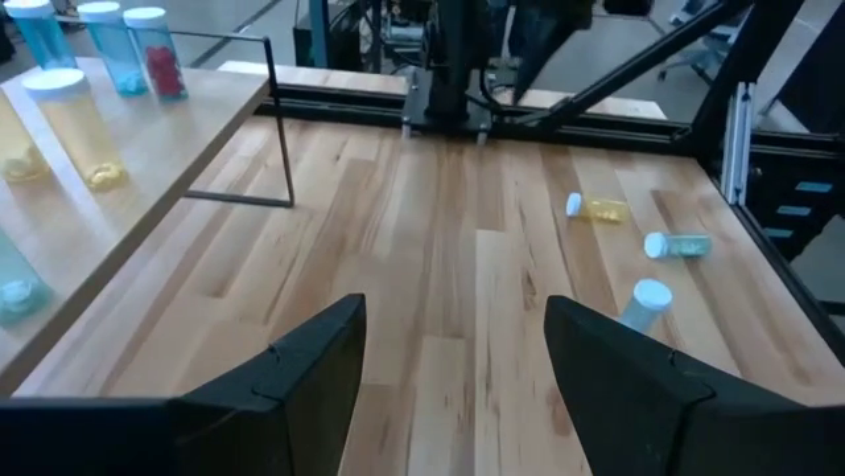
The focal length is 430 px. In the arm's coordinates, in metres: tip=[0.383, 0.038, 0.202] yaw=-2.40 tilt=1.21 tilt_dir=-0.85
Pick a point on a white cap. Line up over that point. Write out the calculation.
White cap: at (54, 85)
Where the gripper would land: below the image
Error right in the image ≈ -0.194 m
Error up in the image ≈ 0.140 m
Image right, in the arm's axes = (cos(yaw), sin(yaw)) = (cos(-2.40), sin(-2.40)) = (-0.737, -0.675)
Image up, in the arm's axes = (-sin(yaw), cos(yaw)) = (0.675, -0.737)
Move = error right · image right + error up · image up = -0.194 · (-0.737, -0.675) + 0.140 · (0.675, -0.737) = (0.237, 0.028) m
Target = tip + move = (0.383, 0.038) + (0.237, 0.028) = (0.620, 0.066) m
Length of the move = √(0.237² + 0.028²) = 0.239 m
Already lined up (within 0.02 m)? 0.239 ≥ 0.02, so no
